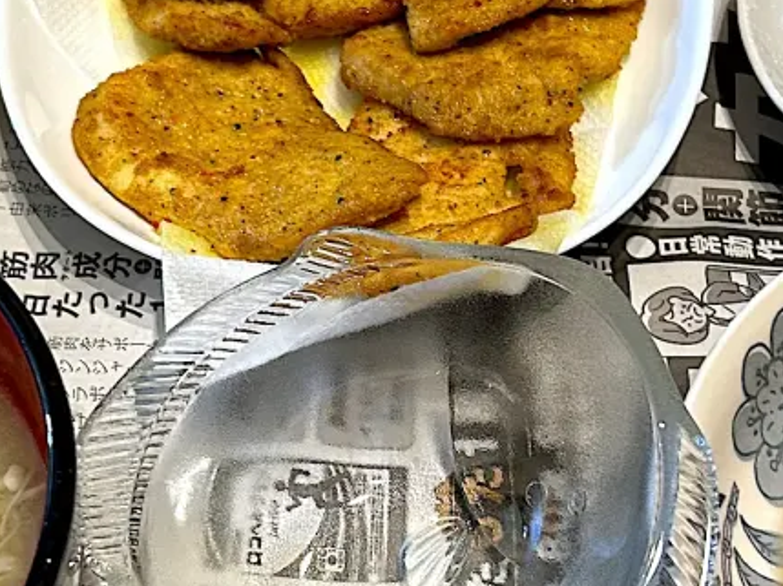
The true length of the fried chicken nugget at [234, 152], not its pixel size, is 7.3 centimeters.
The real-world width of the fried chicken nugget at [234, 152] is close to 4.1 centimeters.
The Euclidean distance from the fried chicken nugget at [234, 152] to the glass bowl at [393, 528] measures 9.4 centimeters.
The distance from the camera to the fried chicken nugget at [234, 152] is 43.6 centimeters.
